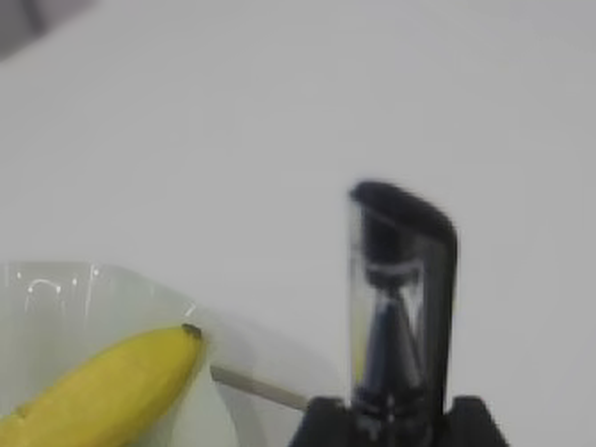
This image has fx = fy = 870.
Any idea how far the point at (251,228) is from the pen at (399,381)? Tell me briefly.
About 40.3 centimetres apart.
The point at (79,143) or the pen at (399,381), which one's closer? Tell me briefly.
The closer one is the pen at (399,381).
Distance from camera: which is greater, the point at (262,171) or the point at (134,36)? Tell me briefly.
The point at (134,36) is farther.
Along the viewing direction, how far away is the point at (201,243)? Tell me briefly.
Estimated at 50.4 centimetres.
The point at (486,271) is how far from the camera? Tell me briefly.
It's roughly 43.1 centimetres from the lens.
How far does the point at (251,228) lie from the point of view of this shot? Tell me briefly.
It's 50.6 centimetres away.
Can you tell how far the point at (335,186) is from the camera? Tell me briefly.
Looks like 52.1 centimetres.
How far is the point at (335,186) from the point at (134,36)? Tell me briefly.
About 31.9 centimetres.
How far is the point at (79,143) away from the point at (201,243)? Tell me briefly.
Just about 17.1 centimetres.
